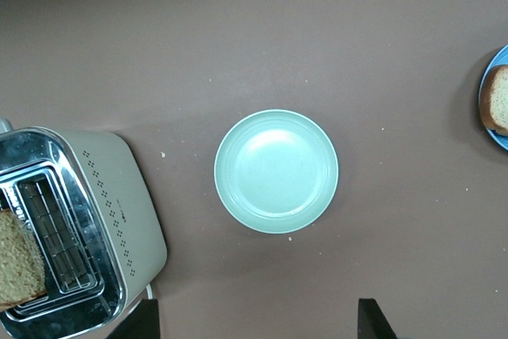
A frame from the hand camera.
The horizontal offset in the image from the tool tip to the toaster located at (74, 187) is nine inches left.
The mint-green plate located at (275, 161) is located sixteen inches from the end effector's fingertips.
Relative to the camera, the toaster located at (74, 187) sits at a depth of fifteen inches.
